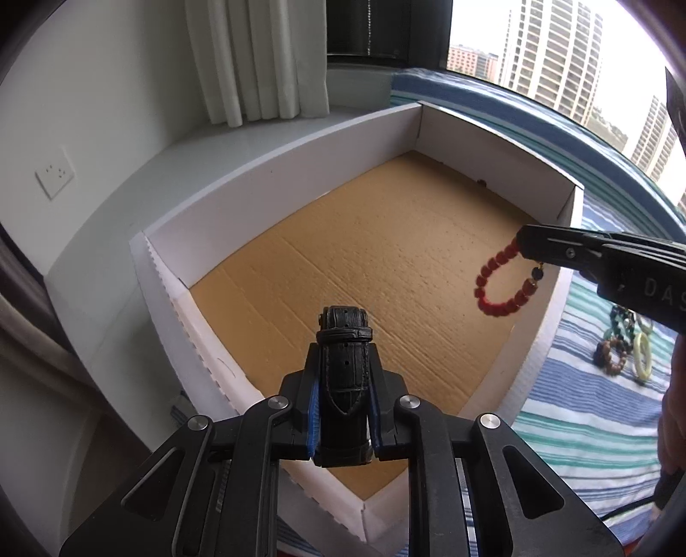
Between the white box located at (x=266, y=172) and the point at (x=299, y=185), which is at greater depth? point at (x=299, y=185)
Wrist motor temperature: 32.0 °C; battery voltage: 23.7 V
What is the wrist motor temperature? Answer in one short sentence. The wrist motor temperature is 32.0 °C.
Farther one, the point at (x=407, y=137) or the point at (x=472, y=356)? point at (x=407, y=137)
In the actual world, the black leather-strap watch located at (x=345, y=369) is how far from the point at (x=461, y=265)? Give it in cm. Digits only. 23.0
Work out whether the point at (x=214, y=258) or the black leather-strap watch located at (x=345, y=369) is the more distant one. point at (x=214, y=258)
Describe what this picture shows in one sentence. Two black grippers are over an open white box with a brown base, one holding a black strap and the other a red bead bracelet, with striped fabric and a window nearby.
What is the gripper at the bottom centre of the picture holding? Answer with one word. Strap
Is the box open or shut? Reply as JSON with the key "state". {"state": "open"}
